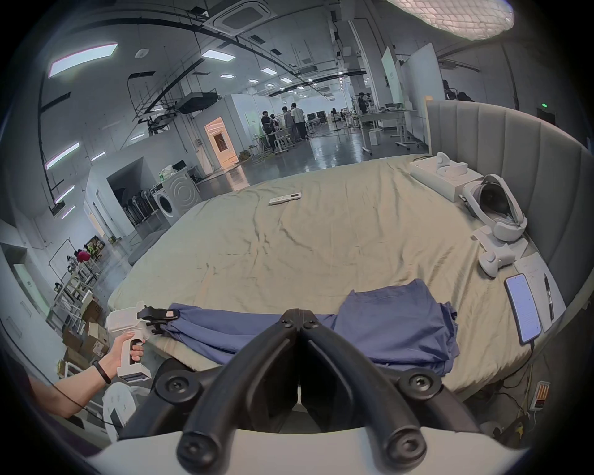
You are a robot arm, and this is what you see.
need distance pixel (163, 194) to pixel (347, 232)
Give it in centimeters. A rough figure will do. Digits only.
294
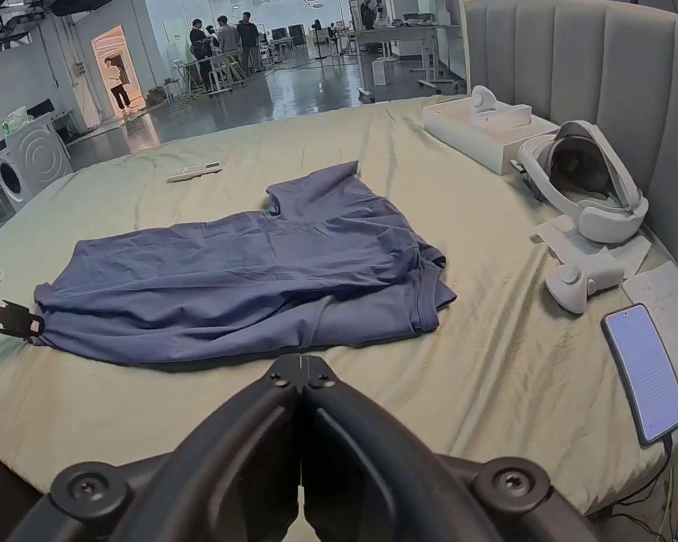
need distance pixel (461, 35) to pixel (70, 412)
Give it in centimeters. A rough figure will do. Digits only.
413
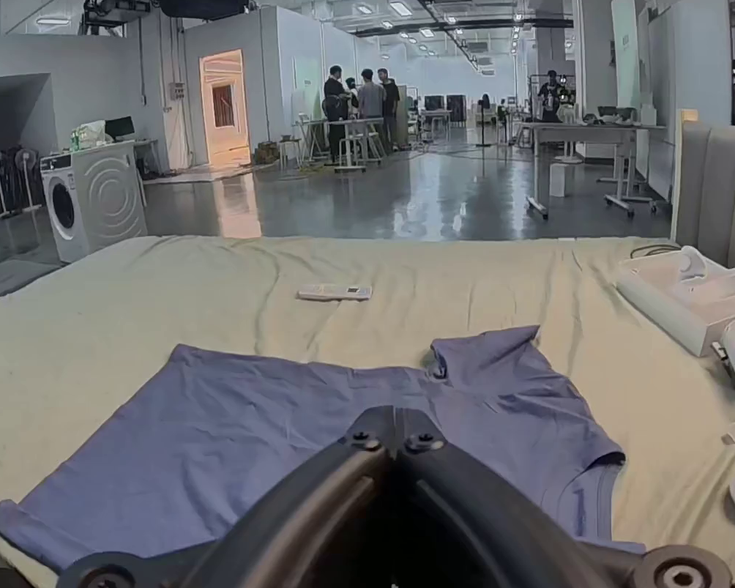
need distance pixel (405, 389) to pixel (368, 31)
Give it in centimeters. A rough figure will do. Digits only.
721
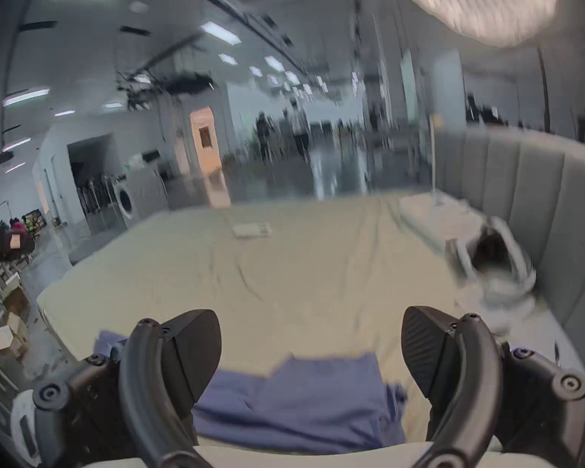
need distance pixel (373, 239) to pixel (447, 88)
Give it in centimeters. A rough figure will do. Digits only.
288
